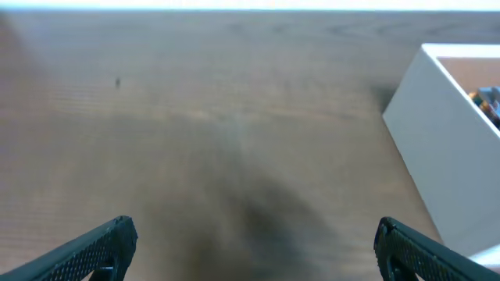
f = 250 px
Please say if the container at (437, 148) is on the left or right of the tool. right
Along the approach direction, how far must the gripper still advance to reach the container at (437, 148)? In cm, please. Round it. 14 centimetres
